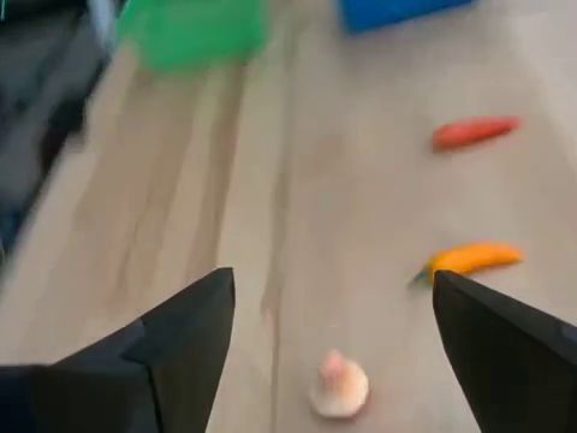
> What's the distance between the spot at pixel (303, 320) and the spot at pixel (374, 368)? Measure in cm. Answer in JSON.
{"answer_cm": 4.8}
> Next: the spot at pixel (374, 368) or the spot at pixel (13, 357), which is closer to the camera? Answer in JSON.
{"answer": "spot at pixel (374, 368)"}
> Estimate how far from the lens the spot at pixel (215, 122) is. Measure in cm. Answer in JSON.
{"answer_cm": 35.5}
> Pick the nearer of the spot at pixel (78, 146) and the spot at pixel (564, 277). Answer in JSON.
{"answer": "spot at pixel (564, 277)"}
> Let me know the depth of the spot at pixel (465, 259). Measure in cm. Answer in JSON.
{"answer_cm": 21.0}
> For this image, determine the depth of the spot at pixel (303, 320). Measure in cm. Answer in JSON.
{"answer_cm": 22.6}
